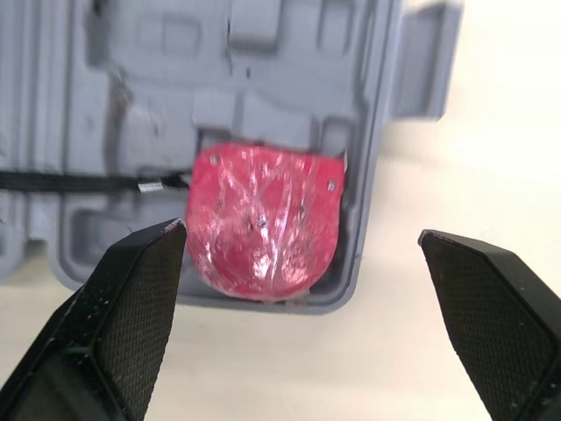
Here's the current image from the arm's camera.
Input: How far back from the lens is the pink tape measure near (264, 220)? No need to be exact.
Output: 5 inches
Input: camera to point (180, 167) distance pls
No need to be exact.
Output: 6 inches
Input: Which lies at a shorter distance from the camera: point (123, 387) or point (372, 32)?
Output: point (123, 387)
Input: Give me the range from the camera to point (153, 166). No need to be exact.
Output: 6 inches
Input: Point (408, 55) from point (180, 167), distance? No need to be exact.
Output: 4 inches
